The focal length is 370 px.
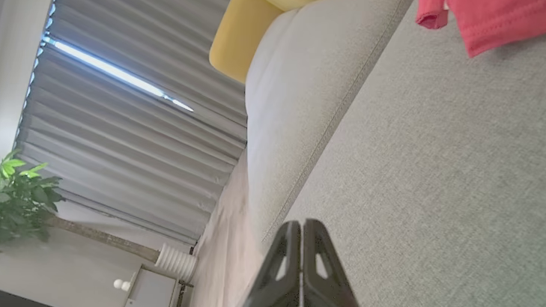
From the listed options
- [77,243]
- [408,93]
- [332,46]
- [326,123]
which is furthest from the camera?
[77,243]

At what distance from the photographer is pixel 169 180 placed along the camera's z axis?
4.022 metres

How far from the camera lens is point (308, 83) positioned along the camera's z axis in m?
0.708

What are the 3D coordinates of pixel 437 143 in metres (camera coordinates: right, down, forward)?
(0.102, -0.006, 0.226)

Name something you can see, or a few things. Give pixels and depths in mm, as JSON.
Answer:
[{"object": "plant", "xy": [11, 202], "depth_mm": 3000}]

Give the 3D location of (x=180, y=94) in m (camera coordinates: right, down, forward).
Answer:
(-0.895, -0.559, 3.748)

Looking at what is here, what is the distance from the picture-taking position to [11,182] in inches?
121.15

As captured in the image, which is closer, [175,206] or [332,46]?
[332,46]

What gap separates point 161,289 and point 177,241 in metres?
1.291

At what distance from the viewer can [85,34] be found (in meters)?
3.541

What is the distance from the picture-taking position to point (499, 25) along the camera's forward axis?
0.193m

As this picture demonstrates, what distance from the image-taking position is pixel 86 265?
3.273 metres

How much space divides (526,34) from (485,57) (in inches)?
1.44

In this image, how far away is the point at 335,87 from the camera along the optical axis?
0.609 meters

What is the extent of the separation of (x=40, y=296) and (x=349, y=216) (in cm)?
327.1

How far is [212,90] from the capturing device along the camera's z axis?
3.747 m

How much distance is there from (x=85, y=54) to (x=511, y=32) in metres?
3.946

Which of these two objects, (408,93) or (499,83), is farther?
(408,93)
